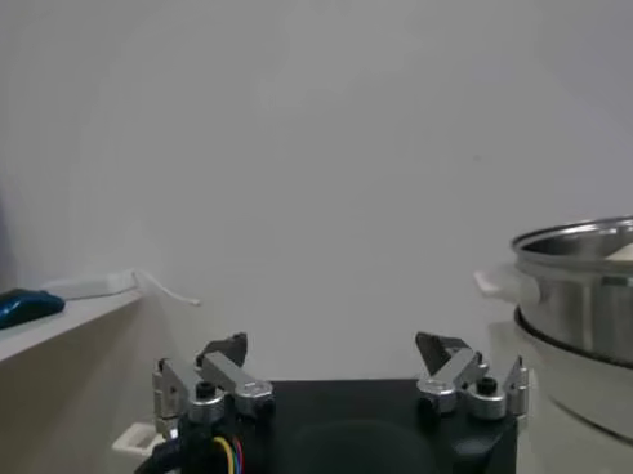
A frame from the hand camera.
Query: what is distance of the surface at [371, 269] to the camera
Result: 65.5 centimetres.
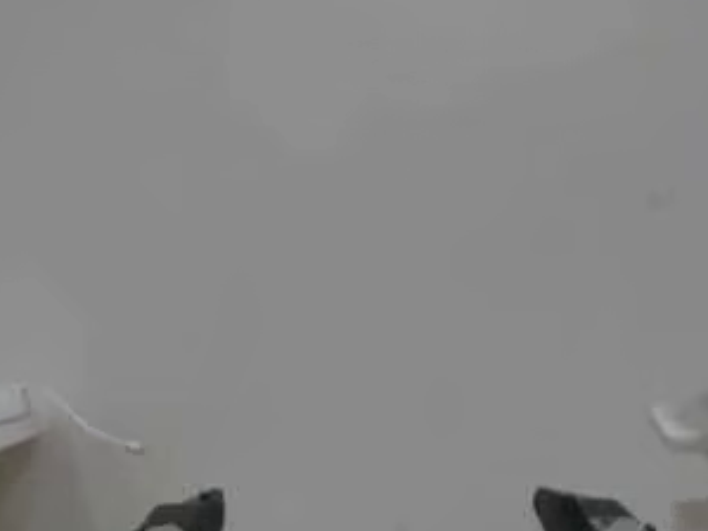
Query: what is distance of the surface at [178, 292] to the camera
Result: 68.4 centimetres.
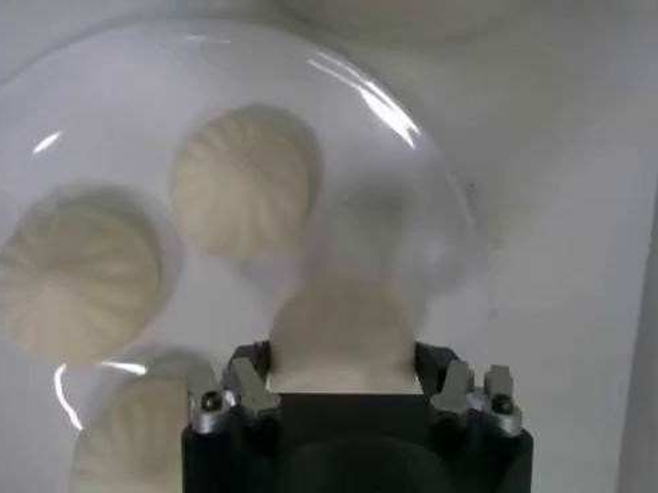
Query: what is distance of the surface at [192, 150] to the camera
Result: 25.5 centimetres.
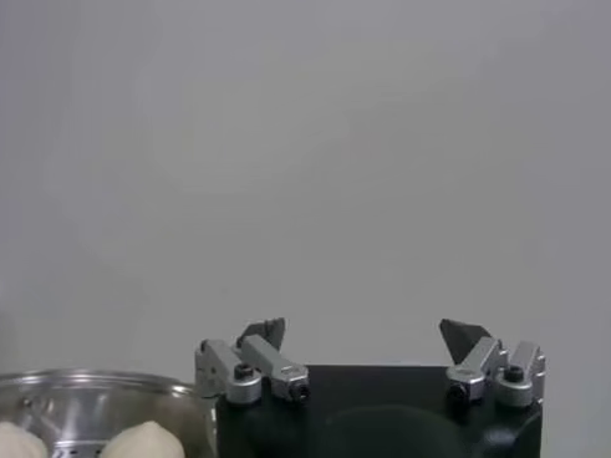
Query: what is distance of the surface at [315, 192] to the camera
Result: 60.9 centimetres.
